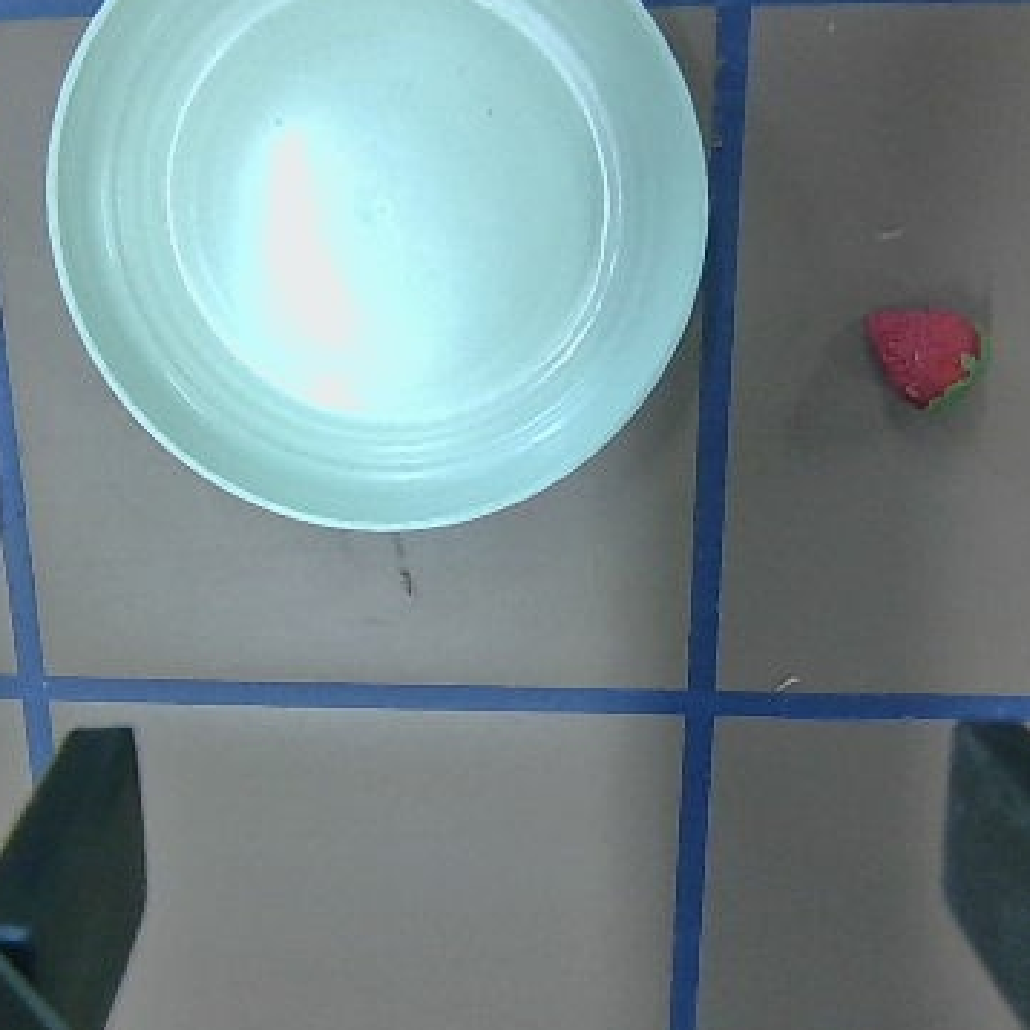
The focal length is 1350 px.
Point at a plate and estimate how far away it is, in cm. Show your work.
Position in the image: (378, 194)
Edge pixels: (47, 198), (706, 198)
Span in pixels = 706 − 47 = 659 px
True span ≈ 19.7 cm
Depth = focal length × true span ÷ span in pixels = 1350 × 19.7 ÷ 659 = 40.4 cm
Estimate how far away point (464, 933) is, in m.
0.508
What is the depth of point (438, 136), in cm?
41.3
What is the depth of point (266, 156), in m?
0.417
